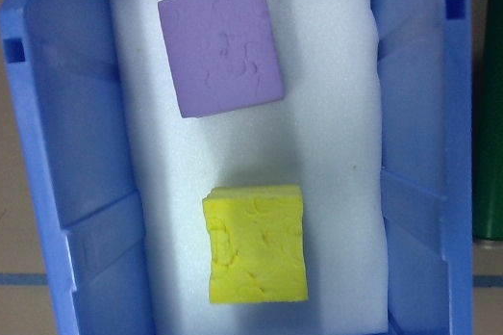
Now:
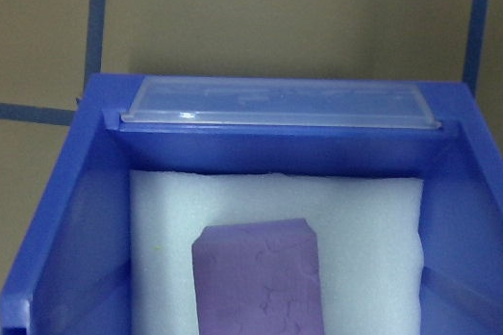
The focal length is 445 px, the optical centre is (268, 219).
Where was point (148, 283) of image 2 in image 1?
[136, 82]
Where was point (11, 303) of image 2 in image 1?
[7, 16]
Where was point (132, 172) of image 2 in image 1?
out of view
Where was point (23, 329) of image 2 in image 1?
[19, 39]
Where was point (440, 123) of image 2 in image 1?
out of view
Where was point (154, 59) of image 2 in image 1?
out of view
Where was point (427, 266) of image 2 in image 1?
[382, 37]
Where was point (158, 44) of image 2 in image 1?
out of view
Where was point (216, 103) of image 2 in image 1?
out of view
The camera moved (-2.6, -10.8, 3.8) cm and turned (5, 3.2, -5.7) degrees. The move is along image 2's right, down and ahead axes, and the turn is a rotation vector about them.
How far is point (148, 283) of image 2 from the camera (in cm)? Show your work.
In image 1: (136, 82)
Lens distortion: small
Corrected for the turn = (136, 82) rotated by (-5, -3.2, 5.7) degrees = (124, 108)
Disparity in y = 108 - 283 = -175 px
Pixels from centre = 108 - 219 = -111 px
Depth = (focal length * move down - pixels from centre * move ahead) / disparity = (445 * (-10.8) - (-111) * 3.8) / (-175) = (-4806 - (-421.8)) / (-175) = -4384.2 / (-175) = 25.1 cm
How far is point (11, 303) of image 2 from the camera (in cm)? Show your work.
In image 1: (7, 16)
Lens distortion: small
Corrected for the turn = (7, 16) rotated by (-5, -3.2, 5.7) degrees = (3, 30)
Disparity in y = 30 - 303 = -273 px
Pixels from centre = 30 - 219 = -189 px
Depth = (focal length * move down - pixels from centre * move ahead) / disparity = (445 * (-10.8) - (-189) * 3.8) / (-273) = (-4806 - (-718.2)) / (-273) = -4087.8 / (-273) = 15.0 cm
